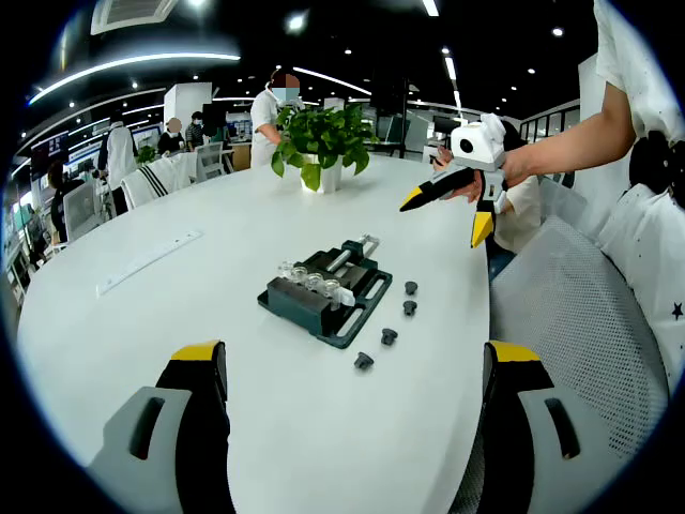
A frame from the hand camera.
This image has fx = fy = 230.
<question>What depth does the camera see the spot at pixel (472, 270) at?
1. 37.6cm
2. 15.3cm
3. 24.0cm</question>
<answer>1</answer>
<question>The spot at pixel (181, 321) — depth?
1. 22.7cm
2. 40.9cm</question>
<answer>1</answer>
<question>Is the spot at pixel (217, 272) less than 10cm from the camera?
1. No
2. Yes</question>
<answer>1</answer>
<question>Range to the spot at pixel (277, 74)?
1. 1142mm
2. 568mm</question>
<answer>1</answer>
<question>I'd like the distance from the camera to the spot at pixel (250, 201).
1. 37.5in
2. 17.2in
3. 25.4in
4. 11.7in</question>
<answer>3</answer>
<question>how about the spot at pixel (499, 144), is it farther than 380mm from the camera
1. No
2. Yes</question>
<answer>1</answer>
